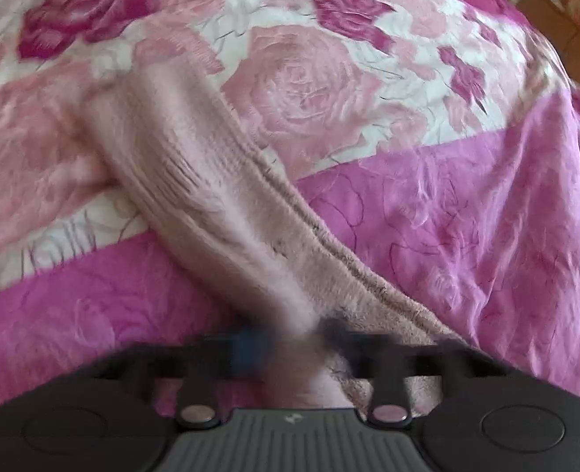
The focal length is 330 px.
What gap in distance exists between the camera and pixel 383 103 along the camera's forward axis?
0.767ft

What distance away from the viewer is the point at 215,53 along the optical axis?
0.595ft

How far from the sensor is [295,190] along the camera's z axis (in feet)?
0.61

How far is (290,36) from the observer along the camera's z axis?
0.20 metres

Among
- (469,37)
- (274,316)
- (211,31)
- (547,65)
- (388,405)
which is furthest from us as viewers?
(547,65)

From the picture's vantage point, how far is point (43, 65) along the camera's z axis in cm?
14.2

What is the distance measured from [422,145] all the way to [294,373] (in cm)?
19.9

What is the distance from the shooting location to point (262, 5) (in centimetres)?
19.8

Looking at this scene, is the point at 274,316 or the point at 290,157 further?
the point at 290,157

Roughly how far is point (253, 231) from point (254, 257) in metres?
0.02

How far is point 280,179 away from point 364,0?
21.9 cm

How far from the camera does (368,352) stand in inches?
3.67

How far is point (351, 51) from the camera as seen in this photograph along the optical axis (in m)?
0.23

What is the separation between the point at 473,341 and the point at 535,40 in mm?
1032

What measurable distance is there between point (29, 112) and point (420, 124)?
283 mm

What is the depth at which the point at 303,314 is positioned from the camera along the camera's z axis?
13.9 cm

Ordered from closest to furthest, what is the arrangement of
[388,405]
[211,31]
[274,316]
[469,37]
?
[388,405] < [274,316] < [211,31] < [469,37]

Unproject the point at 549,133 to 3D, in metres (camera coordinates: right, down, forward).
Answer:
(0.350, -0.141, 0.326)

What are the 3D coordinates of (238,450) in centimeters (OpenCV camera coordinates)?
(-1.0, 3.9, 5.0)

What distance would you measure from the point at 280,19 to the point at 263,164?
0.393 ft

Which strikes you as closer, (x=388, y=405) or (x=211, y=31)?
(x=388, y=405)

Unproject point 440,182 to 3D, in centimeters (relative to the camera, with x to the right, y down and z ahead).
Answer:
(11.5, -4.1, 23.1)

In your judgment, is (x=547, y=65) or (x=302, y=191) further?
(x=547, y=65)
